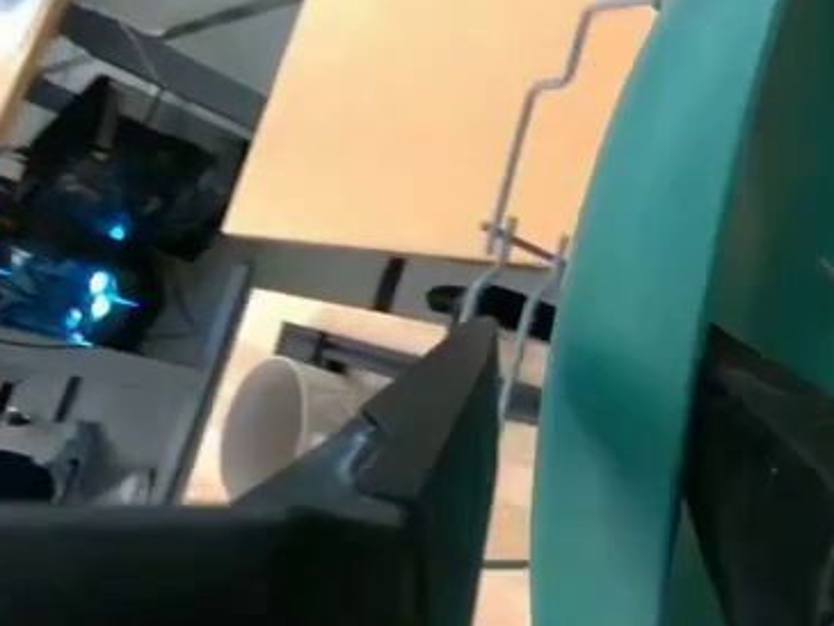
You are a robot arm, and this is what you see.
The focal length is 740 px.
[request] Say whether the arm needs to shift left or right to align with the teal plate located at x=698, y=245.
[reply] right
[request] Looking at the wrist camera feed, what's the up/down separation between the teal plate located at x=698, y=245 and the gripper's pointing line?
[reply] up: 0.021 m
